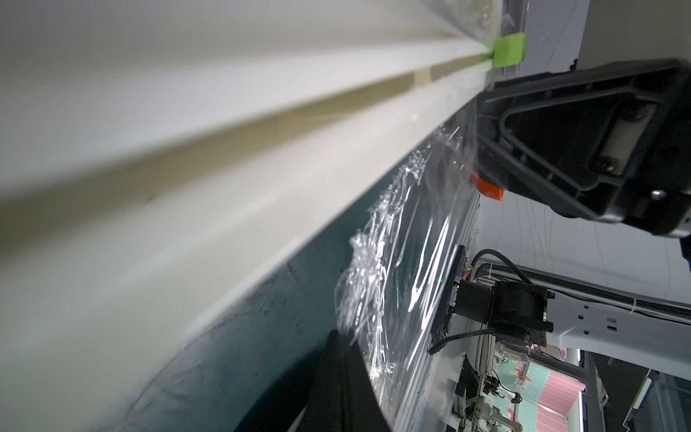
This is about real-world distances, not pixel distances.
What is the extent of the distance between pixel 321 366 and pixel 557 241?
768 mm

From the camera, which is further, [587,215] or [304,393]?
[587,215]

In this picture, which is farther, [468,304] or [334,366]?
[468,304]

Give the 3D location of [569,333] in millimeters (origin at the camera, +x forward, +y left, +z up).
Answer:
(342, -322, -162)

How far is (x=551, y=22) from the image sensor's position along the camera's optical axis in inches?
15.76

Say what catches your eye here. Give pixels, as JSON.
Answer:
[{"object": "sheet", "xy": [392, 280]}]

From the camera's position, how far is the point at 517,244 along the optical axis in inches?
26.17

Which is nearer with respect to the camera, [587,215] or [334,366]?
[334,366]

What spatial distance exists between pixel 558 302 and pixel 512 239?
33.0cm

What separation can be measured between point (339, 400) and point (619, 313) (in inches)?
19.39

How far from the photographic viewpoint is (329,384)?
0.225 ft

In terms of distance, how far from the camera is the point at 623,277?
57.2 centimetres

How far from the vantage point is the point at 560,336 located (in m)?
0.344

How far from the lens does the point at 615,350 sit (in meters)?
0.316

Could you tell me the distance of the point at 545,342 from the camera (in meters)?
0.351

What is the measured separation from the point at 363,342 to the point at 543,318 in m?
0.374

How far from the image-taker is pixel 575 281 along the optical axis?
624 millimetres

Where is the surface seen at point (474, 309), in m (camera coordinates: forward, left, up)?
(0.423, -0.230, -0.161)
